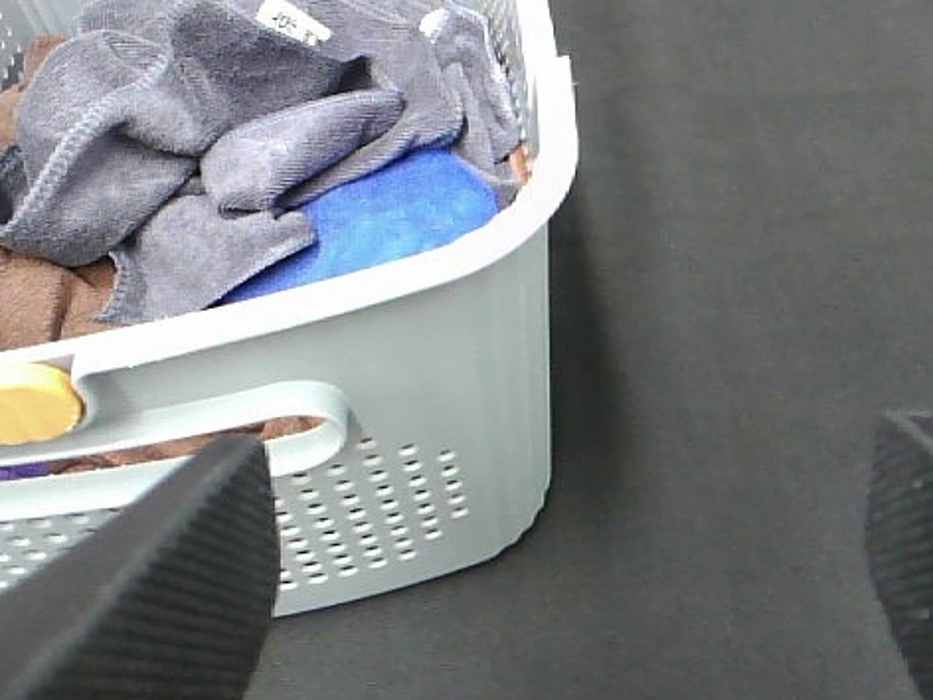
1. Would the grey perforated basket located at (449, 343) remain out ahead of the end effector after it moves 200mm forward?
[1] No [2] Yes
1
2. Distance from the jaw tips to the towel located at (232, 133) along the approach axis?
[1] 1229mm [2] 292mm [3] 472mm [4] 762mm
2
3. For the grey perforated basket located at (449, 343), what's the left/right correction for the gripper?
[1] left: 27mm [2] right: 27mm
1
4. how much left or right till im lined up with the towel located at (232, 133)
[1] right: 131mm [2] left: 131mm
2
